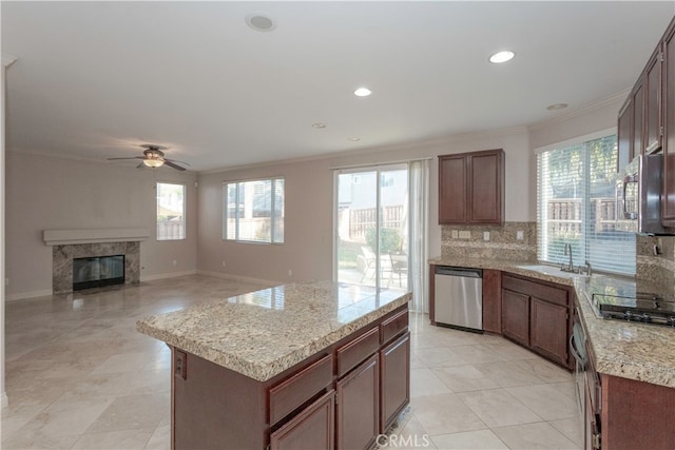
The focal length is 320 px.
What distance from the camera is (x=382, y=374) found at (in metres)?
1.99

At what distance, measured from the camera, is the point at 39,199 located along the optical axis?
594 centimetres

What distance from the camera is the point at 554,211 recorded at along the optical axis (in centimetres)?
393

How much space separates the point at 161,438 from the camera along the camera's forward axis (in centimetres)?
214

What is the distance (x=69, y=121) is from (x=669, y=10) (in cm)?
565

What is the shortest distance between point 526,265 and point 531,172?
4.00 feet

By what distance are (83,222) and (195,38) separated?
20.1ft

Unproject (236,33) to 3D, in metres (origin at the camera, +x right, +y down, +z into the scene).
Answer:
(-0.65, -1.23, 2.08)

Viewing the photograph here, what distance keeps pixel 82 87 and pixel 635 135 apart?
4.41 meters

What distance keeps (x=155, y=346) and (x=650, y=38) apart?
510 centimetres

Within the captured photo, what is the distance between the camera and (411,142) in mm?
5031

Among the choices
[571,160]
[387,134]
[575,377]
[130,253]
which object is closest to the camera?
[575,377]

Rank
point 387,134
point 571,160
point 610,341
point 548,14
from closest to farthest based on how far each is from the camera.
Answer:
point 610,341, point 548,14, point 571,160, point 387,134

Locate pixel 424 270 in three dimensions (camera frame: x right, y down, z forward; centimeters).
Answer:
(134, 70, 501)

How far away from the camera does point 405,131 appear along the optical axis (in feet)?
14.5

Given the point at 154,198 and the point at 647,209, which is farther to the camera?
the point at 154,198

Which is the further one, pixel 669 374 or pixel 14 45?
pixel 14 45

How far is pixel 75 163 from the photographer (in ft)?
20.8

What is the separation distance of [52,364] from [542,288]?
16.2ft

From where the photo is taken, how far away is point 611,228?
3287 millimetres

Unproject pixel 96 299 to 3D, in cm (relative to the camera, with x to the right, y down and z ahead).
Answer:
(-425, 132, 573)

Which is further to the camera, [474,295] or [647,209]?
[474,295]

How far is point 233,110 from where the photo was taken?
3580 millimetres
